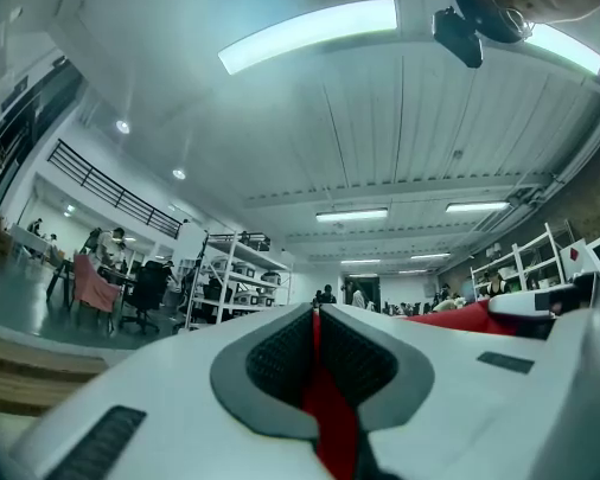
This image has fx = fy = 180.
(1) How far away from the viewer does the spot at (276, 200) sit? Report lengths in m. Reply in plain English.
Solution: 3.03m.
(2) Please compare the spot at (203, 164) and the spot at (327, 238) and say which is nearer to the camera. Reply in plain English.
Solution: The spot at (203, 164) is nearer.
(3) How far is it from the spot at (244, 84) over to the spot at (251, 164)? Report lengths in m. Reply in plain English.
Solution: That's roughly 1.15m.
